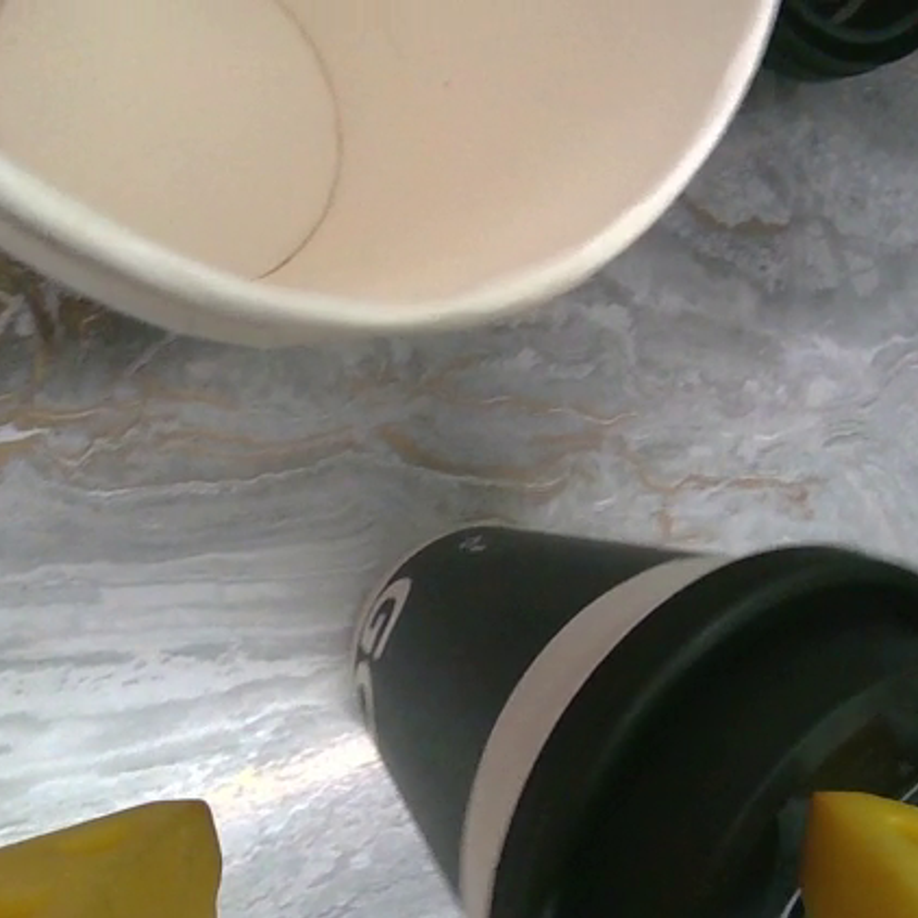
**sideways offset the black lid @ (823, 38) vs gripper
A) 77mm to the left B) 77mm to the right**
B

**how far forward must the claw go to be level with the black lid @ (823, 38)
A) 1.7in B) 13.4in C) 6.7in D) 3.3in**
C

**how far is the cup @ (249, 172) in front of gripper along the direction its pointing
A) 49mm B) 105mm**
B

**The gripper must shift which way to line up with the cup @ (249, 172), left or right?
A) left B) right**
A

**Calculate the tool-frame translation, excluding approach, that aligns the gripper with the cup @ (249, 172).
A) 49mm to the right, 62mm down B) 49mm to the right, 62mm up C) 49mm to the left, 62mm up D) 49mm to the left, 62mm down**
C

